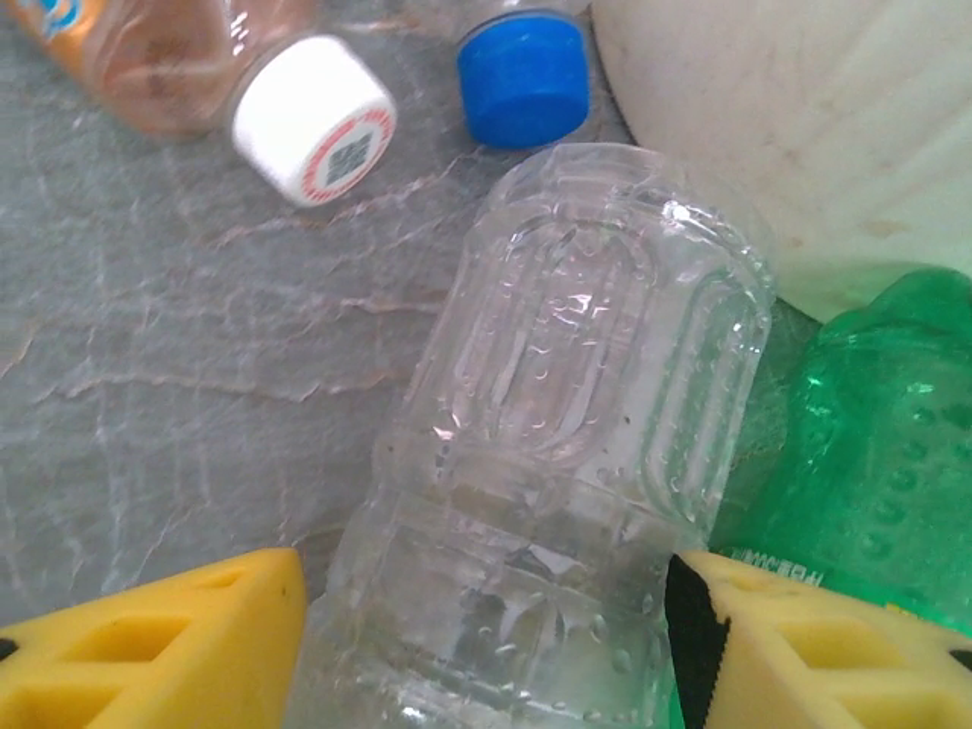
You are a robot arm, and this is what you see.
distance from camera to the blue cap at pixel column 524, row 79? Reply in plain English.
Answer: Measured from the camera, the blue cap at pixel column 524, row 79 is 13.1 centimeters away.
From the wrist camera, does the white cap at pixel column 315, row 119 show up left or right of the gripper? Reply in plain English.
Answer: The lateral correction needed for the white cap at pixel column 315, row 119 is to the left.
What's the depth to the green bottle at pixel column 866, row 471? Reply in plain English.
Answer: The green bottle at pixel column 866, row 471 has a depth from the camera of 10.7 centimeters.
Does the end effector need a leftward or rightward shift to align with the orange-tinted bottle at pixel column 167, row 46? Reply in plain English.
Answer: Aligning the TCP with the orange-tinted bottle at pixel column 167, row 46 requires a shift to the left.
